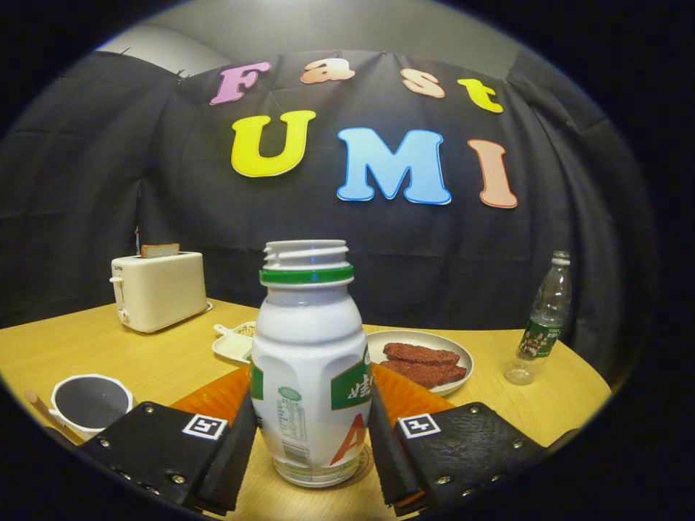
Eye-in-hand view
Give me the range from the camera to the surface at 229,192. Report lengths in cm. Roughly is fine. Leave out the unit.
64
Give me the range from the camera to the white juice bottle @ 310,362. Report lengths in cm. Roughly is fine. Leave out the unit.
8
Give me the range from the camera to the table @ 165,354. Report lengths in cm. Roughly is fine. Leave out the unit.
25
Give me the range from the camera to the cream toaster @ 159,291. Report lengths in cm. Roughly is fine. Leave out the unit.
34
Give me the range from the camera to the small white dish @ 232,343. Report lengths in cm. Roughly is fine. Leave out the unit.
32
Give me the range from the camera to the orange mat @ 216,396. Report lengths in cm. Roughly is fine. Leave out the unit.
8
